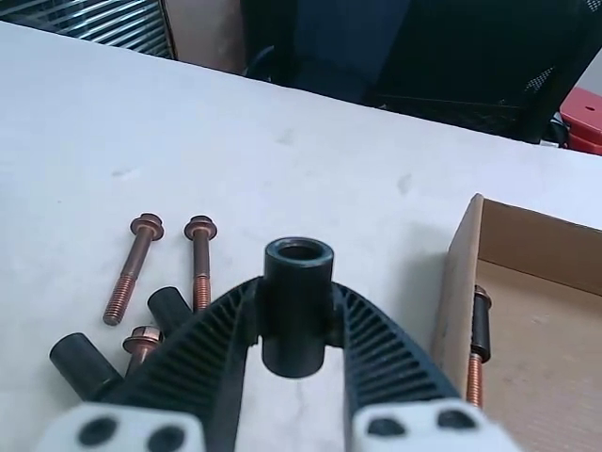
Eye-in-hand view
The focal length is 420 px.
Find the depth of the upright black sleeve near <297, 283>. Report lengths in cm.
11.9 cm
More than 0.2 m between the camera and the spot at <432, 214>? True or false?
true
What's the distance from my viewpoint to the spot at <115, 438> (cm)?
7.1 cm
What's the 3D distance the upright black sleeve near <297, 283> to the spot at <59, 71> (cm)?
41.7 cm
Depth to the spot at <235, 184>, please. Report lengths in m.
0.320 m
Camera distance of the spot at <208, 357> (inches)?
3.8 in
